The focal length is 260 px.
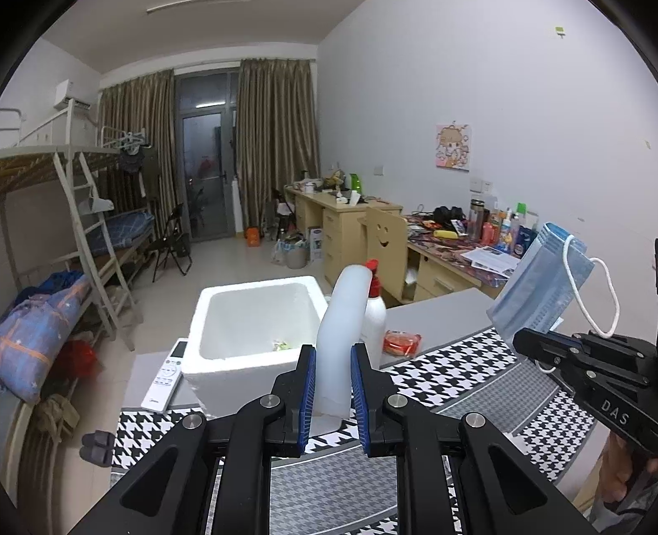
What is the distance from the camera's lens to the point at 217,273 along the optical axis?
260.0 centimetres

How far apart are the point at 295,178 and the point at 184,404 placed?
3682 mm

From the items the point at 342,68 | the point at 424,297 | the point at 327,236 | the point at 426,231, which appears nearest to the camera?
the point at 424,297

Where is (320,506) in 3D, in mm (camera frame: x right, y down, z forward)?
(-11, 278, 203)

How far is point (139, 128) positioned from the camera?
2.456m

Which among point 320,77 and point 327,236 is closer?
point 327,236

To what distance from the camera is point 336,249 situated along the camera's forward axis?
2067 millimetres

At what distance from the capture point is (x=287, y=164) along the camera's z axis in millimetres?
3558

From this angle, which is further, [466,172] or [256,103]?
[256,103]

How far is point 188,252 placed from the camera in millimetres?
2972

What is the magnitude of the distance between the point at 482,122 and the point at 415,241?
35.21 inches

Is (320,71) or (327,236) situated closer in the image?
(327,236)

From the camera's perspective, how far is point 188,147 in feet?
10.042

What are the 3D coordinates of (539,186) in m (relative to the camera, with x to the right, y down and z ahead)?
(1.037, -0.429, 0.910)

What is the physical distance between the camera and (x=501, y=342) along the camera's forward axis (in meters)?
0.472

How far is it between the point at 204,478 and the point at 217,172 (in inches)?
156.84

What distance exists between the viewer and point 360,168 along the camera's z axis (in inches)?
102.23

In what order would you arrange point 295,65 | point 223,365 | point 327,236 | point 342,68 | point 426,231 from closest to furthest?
point 223,365
point 426,231
point 327,236
point 342,68
point 295,65

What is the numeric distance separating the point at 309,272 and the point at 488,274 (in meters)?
1.946

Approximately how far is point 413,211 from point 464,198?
531mm

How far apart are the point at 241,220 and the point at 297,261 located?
1573 millimetres

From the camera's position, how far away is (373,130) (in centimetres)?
222.1

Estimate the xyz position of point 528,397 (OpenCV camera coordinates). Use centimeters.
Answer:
(36.9, 23.0, 32.0)
